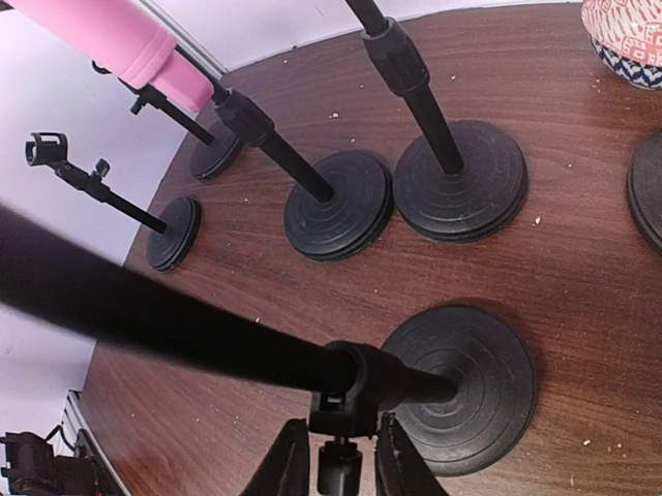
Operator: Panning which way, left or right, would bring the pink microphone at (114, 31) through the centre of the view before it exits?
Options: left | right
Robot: left
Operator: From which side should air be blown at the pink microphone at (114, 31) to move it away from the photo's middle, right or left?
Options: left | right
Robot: right
